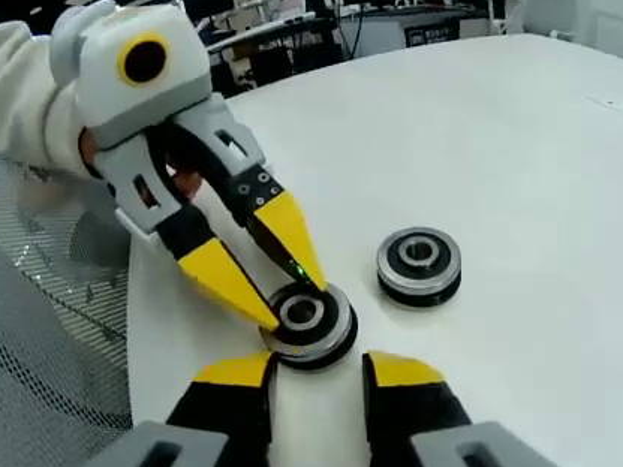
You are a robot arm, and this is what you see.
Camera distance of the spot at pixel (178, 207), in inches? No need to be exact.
5 inches

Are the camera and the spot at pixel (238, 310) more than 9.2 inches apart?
no

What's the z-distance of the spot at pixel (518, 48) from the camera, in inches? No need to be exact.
21 inches

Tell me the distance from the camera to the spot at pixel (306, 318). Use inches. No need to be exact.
5 inches

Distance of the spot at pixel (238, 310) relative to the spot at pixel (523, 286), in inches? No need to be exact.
5 inches

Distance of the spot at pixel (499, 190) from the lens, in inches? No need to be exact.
8 inches

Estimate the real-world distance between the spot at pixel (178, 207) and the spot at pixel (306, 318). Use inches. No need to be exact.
3 inches

